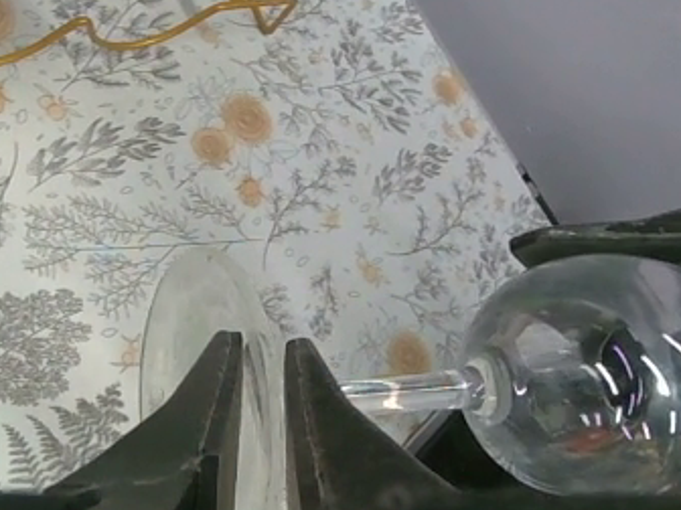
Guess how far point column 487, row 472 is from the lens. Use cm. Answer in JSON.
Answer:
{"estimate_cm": 52.4}
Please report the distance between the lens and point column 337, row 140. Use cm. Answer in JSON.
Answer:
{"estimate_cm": 59.2}
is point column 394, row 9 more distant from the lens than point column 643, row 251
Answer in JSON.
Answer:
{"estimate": true}
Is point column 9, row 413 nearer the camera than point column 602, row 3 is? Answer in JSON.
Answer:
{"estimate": true}
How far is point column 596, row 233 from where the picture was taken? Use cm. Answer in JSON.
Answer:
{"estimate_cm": 25.7}
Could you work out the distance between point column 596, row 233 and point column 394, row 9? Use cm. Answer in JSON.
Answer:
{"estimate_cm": 48.2}
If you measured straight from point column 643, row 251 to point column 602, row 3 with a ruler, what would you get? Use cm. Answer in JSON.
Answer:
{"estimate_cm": 49.1}
